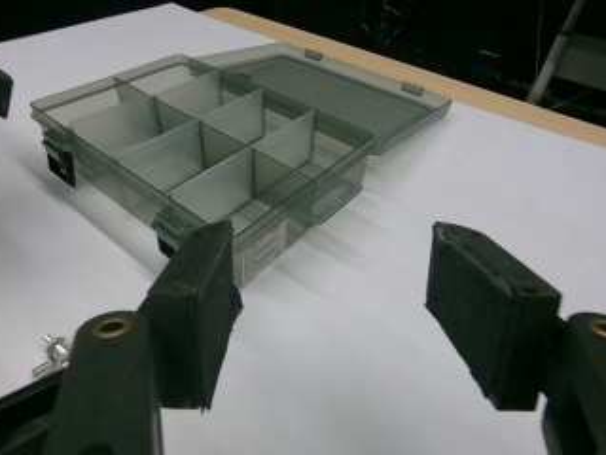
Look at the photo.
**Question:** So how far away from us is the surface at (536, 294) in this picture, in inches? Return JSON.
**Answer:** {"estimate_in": 2.7}

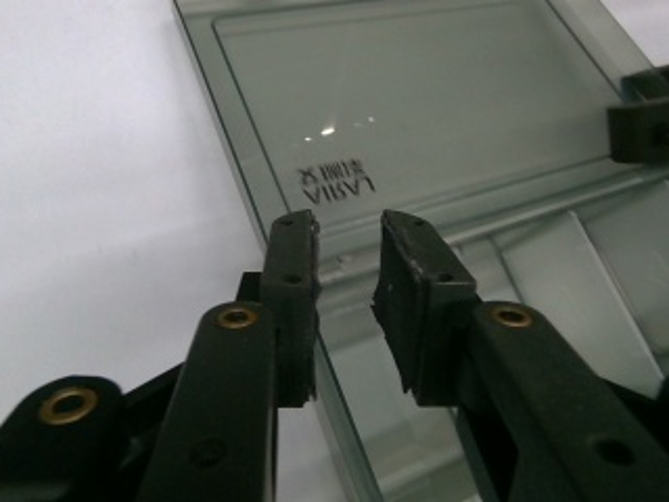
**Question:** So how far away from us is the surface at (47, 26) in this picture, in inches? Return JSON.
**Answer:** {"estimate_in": 6.7}

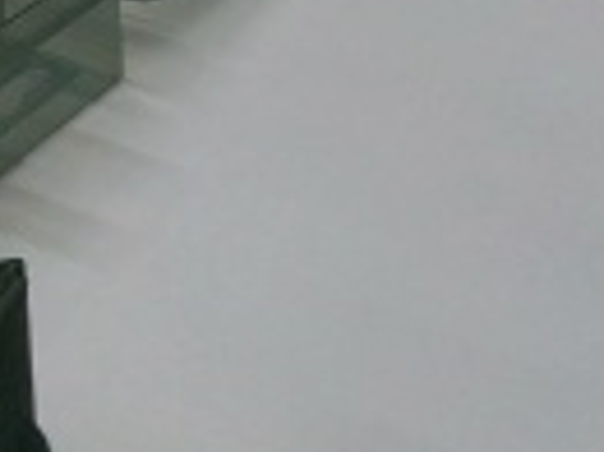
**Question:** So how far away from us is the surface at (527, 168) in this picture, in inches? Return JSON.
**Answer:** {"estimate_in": 10.6}

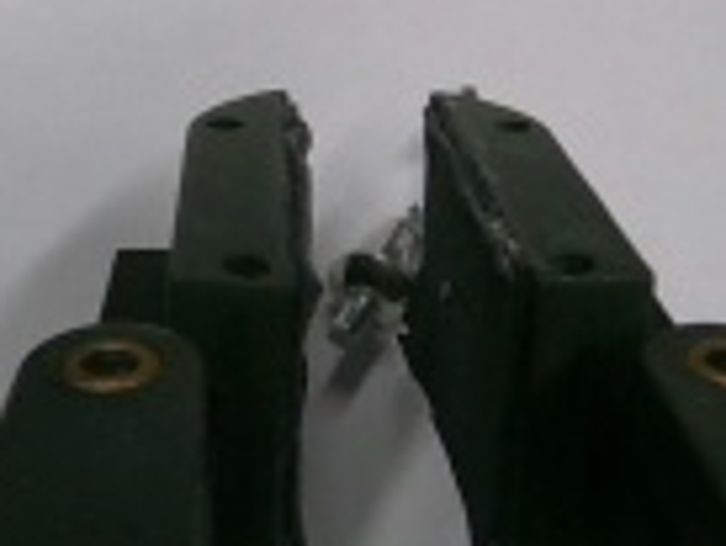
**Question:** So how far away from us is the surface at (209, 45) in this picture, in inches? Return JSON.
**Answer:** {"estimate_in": 5.0}

